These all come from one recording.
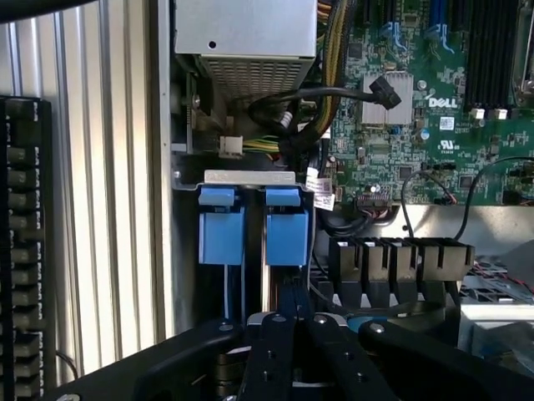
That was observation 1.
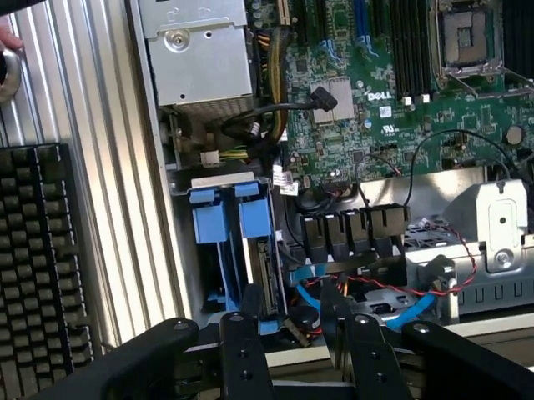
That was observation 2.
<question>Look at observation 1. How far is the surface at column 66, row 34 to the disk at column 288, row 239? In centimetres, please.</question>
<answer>Approximately 29.3 cm.</answer>
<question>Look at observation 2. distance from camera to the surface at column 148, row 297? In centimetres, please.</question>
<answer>About 41.0 cm from the camera.</answer>
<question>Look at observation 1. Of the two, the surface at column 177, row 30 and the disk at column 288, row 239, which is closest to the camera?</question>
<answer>Going with the surface at column 177, row 30.</answer>
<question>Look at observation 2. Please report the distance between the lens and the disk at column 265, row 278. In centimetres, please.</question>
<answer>Its depth is about 25.0 cm.</answer>
